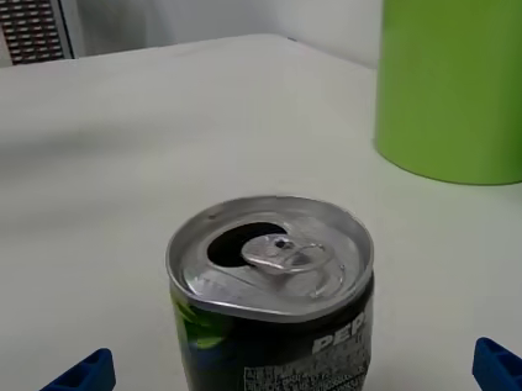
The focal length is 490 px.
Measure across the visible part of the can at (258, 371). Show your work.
Physical span ~ 4.9 cm
Endpoints: (188, 383), (371, 354)
Span in the image = sqrt((371 - 188)**2 + (383 - 354)**2) = 185 px
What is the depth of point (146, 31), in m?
1.495
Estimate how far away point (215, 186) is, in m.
0.370
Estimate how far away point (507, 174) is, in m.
0.362
